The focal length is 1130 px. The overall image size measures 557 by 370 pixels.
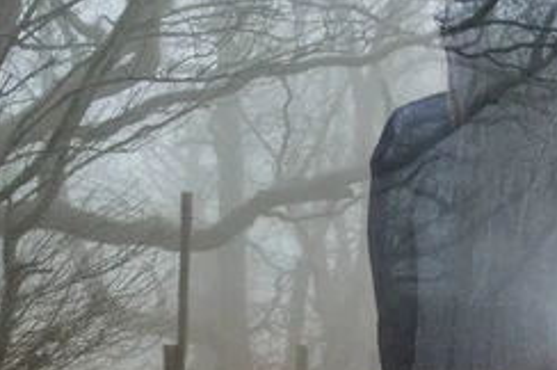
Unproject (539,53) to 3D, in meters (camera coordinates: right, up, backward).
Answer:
(0.47, 0.24, -2.02)

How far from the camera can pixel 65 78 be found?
7.38 metres

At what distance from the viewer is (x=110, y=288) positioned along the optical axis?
762 centimetres

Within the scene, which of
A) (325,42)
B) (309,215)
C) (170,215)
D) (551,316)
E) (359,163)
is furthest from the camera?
(170,215)

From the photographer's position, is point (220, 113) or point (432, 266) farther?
point (220, 113)

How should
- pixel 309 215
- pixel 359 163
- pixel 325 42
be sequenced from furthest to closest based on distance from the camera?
pixel 325 42 → pixel 309 215 → pixel 359 163

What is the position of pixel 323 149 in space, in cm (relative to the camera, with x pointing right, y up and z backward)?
(25, 20, -634)

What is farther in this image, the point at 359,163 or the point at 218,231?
the point at 218,231

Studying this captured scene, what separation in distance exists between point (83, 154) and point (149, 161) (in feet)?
7.67

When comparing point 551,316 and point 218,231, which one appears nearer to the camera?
point 551,316

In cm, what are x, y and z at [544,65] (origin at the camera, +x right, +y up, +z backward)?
(48, 21, -201)

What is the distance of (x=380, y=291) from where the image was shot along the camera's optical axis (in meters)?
2.11

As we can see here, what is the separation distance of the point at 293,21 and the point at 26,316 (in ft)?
8.54

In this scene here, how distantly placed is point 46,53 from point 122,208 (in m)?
1.16

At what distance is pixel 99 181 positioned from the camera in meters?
7.64

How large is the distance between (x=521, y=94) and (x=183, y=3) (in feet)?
19.2

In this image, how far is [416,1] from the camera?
242 inches

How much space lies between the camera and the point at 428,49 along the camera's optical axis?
349cm

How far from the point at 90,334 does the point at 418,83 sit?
468cm

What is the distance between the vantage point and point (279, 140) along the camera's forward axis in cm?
781

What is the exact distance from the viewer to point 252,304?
9.45 metres

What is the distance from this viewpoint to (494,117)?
2.00 metres

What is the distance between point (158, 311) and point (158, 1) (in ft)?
7.88
